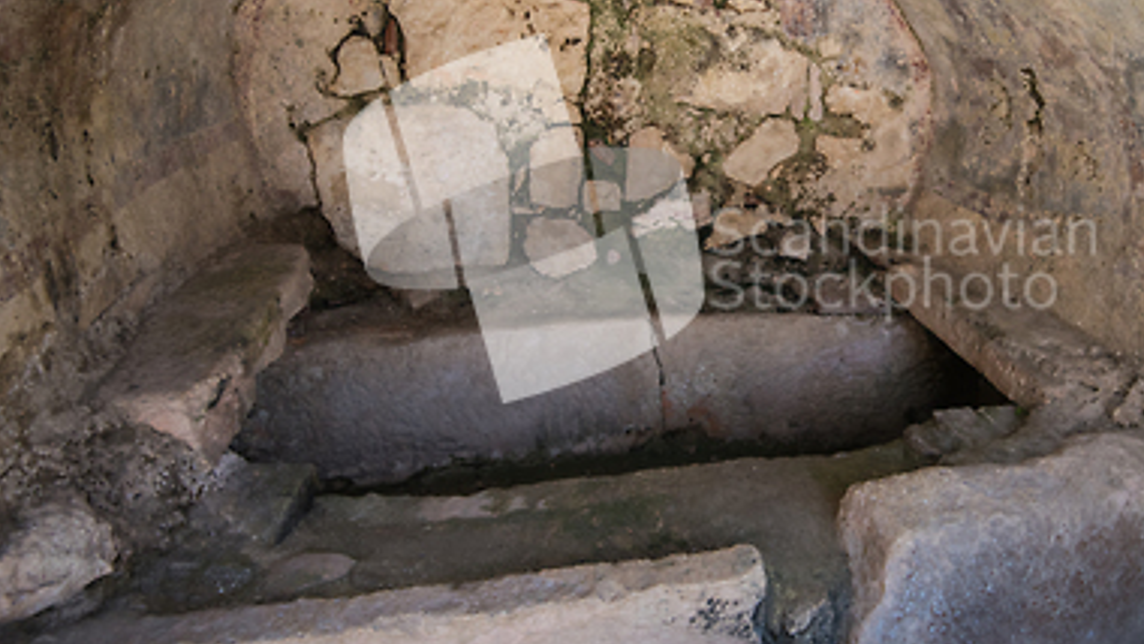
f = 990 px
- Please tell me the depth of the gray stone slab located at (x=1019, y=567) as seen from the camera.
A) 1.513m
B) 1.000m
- A
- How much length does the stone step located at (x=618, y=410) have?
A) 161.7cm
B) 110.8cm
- A
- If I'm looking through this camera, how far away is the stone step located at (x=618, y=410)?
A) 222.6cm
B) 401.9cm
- A
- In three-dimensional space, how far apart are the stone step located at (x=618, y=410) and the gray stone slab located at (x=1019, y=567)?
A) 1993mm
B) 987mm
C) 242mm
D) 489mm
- B
